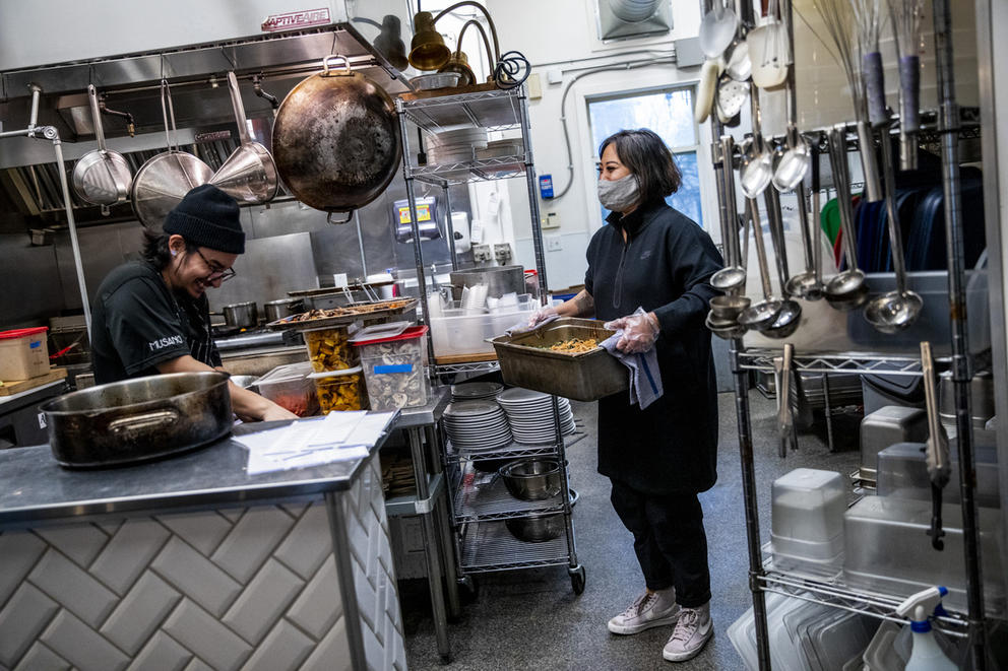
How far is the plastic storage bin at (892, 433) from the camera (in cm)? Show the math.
Edges: (860, 452), (925, 413)
Physical size ≈ 19.3 cm
Apparent size = √((925 − 860)² + (452 − 413)²) = 76 px
Focal length ≈ 750 px
Depth = focal length × physical size / apparent size = 750 × 19.3 / 76 = 190.5 cm
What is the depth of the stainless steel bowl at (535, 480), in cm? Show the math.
Edges: (501, 475), (561, 475)
Physical size ≈ 24.9 cm
Apparent size = 561 − 501 = 60 px
Depth = focal length × physical size / apparent size = 750 × 24.9 / 60 = 311.2 cm
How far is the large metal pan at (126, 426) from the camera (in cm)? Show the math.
Edges: (47, 435), (230, 401)
Physical size ≈ 37.8 cm
Apparent size = √((230 − 47)² + (435 − 401)²) = 186 px
Depth = focal length × physical size / apparent size = 750 × 37.8 / 186 = 152.4 cm
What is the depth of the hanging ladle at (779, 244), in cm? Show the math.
Edges: (773, 187), (774, 337)
Physical size ≈ 33.0 cm
Apparent size = √((774 − 773)² + (337 − 187)²) = 150 px
Depth = focal length × physical size / apparent size = 750 × 33.0 / 150 = 165.0 cm
